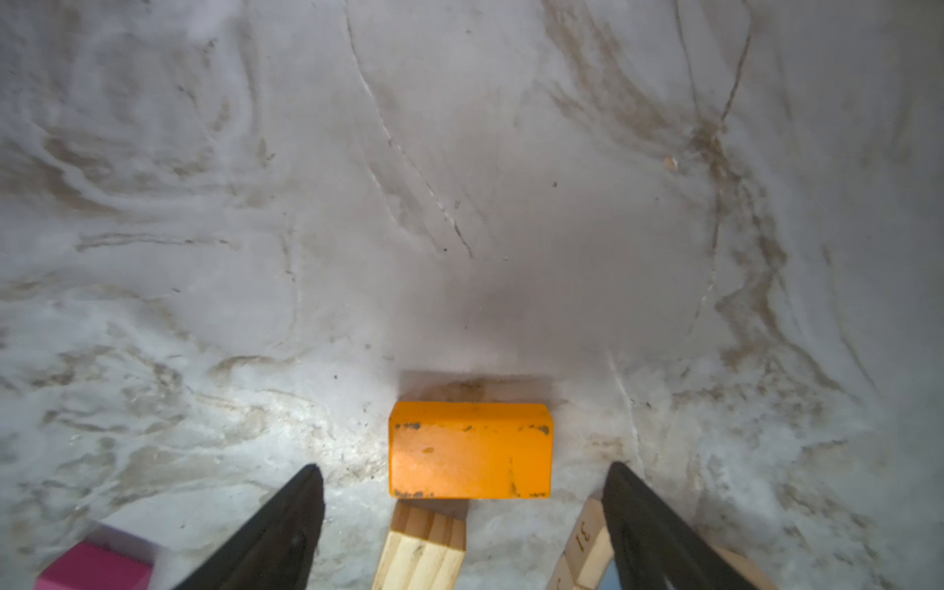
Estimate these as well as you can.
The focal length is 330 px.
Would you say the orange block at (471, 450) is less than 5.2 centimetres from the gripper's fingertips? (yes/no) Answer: yes
